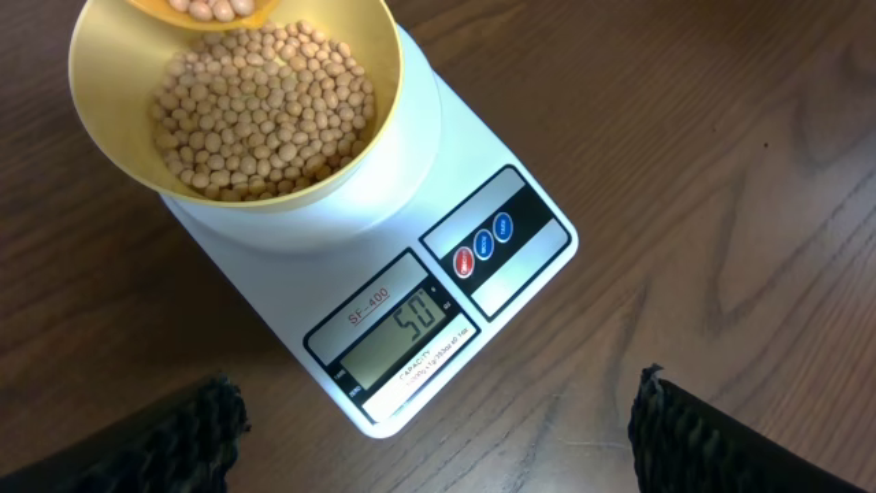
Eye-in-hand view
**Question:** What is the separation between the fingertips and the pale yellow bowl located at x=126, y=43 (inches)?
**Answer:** 7.1 inches

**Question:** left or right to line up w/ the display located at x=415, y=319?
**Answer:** left

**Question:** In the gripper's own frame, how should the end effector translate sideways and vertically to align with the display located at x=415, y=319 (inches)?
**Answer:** 0.5 inches left, 2.2 inches down

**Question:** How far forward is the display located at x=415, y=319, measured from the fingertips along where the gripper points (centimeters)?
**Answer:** 10.8 centimeters

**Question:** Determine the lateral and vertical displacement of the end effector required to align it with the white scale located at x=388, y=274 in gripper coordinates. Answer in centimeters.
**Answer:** 2.6 centimeters left, 3.5 centimeters down

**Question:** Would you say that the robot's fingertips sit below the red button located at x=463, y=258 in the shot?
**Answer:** yes

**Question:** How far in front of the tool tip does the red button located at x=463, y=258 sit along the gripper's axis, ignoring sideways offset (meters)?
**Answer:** 0.132 meters

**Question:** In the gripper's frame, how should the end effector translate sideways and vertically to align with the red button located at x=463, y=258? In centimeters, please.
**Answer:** 1.1 centimeters right, 3.3 centimeters down

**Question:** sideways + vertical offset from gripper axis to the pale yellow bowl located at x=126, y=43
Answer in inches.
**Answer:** 4.8 inches left, 2.7 inches up

